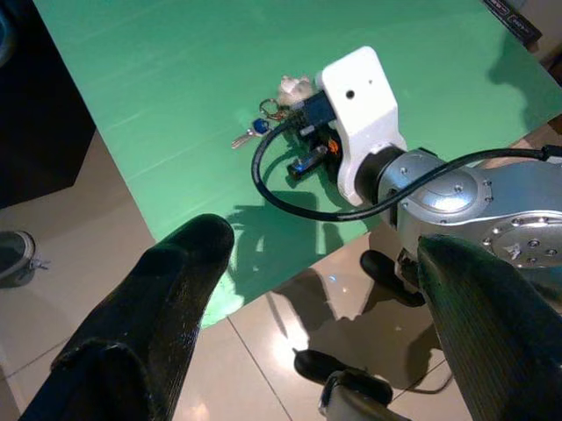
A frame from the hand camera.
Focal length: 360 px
* **nearest pick (the surface at <234, 192>, the surface at <432, 380>):** The surface at <234, 192>
* **spatial distance the surface at <378, 103> to the surface at <305, 326>:** 67.0 cm
* **estimated depth of the surface at <347, 396>:** 47.4 cm
* **range offset the surface at <305, 326> behind the surface at <378, 103>:** 57.9 cm
* **closer one (the surface at <218, 389>, the surface at <523, 45>):** The surface at <523, 45>
